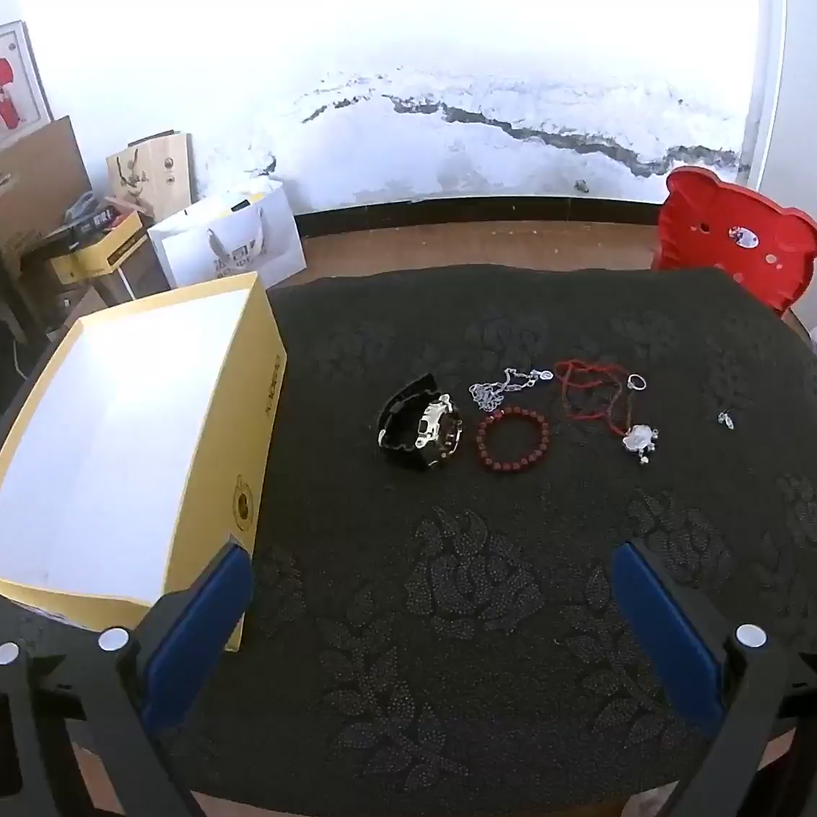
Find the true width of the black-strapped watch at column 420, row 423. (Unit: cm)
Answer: About 6.7 centimetres, judging by the image.
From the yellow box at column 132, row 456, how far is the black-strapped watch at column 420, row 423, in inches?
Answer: They're about 11.8 inches apart.
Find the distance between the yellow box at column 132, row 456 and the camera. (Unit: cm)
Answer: Depth: 37.6 centimetres.
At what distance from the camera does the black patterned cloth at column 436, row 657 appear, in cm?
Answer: Estimated at 25.7 centimetres.
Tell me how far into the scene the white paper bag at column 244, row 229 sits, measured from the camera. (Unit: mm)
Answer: Approximately 1157 millimetres.
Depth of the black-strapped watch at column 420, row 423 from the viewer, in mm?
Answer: The depth is 331 millimetres.
